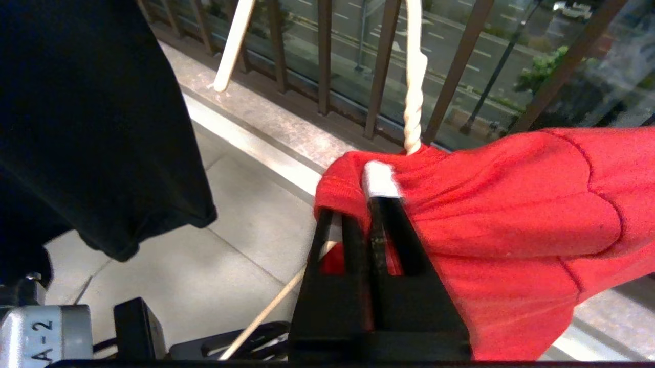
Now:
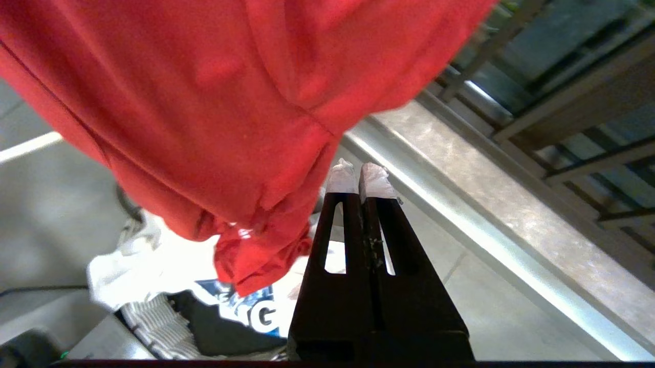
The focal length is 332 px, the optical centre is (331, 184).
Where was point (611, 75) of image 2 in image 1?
out of view
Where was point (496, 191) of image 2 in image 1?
[612, 321]
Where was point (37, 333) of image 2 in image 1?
out of view
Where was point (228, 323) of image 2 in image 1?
out of view
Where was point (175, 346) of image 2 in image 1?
out of view
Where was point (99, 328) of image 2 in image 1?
out of view
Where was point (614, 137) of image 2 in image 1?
out of view
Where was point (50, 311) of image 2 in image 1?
out of view
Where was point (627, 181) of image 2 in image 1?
out of view
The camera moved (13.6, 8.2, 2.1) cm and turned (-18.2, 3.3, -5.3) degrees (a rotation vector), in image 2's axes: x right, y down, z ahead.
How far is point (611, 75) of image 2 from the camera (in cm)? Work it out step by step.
Match in image 1: out of view, so can't triangulate
Depth ≈ 42.9 cm
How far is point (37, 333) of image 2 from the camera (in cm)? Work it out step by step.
Match in image 1: out of view, so can't triangulate
Depth ≈ 57.5 cm
